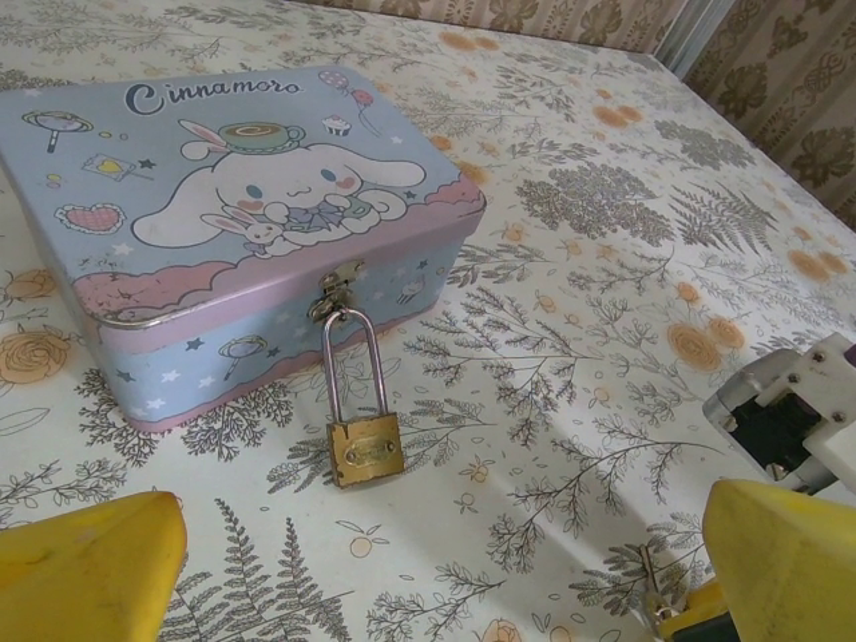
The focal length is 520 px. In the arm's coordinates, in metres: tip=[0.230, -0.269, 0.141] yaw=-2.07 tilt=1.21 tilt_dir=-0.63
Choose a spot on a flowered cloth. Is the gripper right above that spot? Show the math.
Flowered cloth: at (602, 268)
Going straight down, the gripper lands: below the image
Offset right in the image ~ 0.163 m
Offset up in the image ~ 0.243 m
Image right, in the arm's axes = (cos(yaw), sin(yaw)) = (cos(-2.07), sin(-2.07)) = (-0.479, -0.878)
Image up, in the arm's axes = (-sin(yaw), cos(yaw)) = (0.878, -0.479)
Move = offset right * image right + offset up * image up = 0.163 * (-0.479, -0.878) + 0.243 * (0.878, -0.479) = (0.135, -0.260) m
New position = tip + move = (0.230, -0.269) + (0.135, -0.260) = (0.365, -0.529) m
Length of the move = sqrt(0.135**2 + (-0.260)**2) = 0.293 m
Lined up (within 0.02 m)? 0.293 >= 0.02, so no
